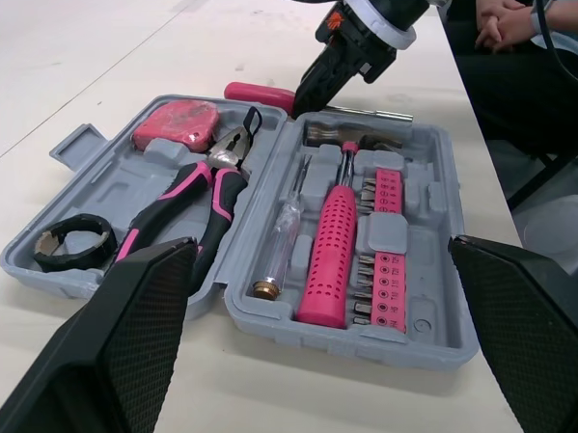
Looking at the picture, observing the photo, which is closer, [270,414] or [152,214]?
[270,414]

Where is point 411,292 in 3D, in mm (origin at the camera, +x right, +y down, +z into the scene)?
(65, 41, 200)

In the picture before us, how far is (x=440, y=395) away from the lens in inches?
6.70

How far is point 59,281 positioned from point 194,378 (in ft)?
0.282

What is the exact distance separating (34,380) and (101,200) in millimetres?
218

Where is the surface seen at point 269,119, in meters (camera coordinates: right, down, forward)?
(-0.016, -0.081, 0.319)

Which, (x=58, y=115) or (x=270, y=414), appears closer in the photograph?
(x=270, y=414)

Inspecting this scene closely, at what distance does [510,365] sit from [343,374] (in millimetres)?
116

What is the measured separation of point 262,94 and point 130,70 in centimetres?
19.1

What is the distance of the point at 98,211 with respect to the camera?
24.4 centimetres

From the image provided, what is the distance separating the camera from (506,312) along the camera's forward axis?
7.5 centimetres

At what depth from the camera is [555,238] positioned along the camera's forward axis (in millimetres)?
329

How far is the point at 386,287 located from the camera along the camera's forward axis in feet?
0.621

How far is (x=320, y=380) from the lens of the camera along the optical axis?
0.178 m

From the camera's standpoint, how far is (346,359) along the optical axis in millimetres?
184

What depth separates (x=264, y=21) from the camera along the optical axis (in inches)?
22.14

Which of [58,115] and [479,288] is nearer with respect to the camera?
[479,288]

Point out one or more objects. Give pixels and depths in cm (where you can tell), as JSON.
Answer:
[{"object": "person", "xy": [528, 25]}, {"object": "slim screwdriver", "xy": [282, 242], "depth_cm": 21.7}]
